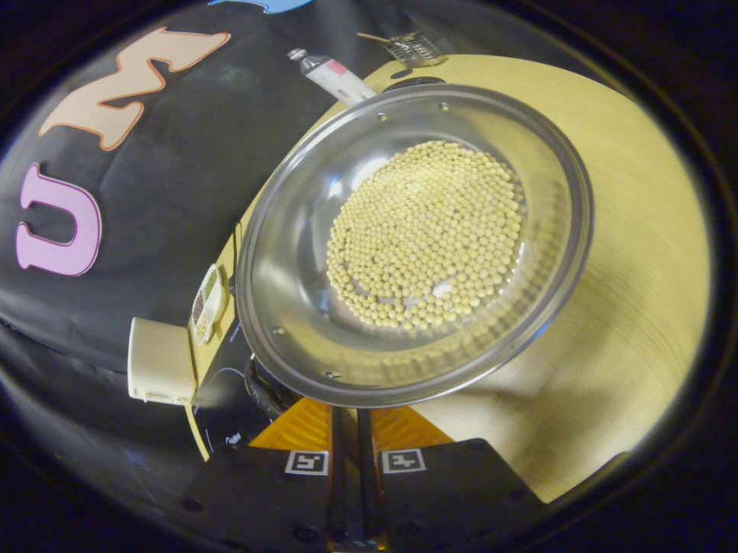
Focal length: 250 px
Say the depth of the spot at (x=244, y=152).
15.2 in
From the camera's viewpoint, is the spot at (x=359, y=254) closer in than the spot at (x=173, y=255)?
yes
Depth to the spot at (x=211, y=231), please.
17.2 in
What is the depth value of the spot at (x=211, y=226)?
17.0 in
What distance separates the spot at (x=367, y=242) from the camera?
7.8 in
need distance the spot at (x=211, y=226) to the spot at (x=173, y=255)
4.5 in
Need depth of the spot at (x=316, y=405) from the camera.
4.2 in
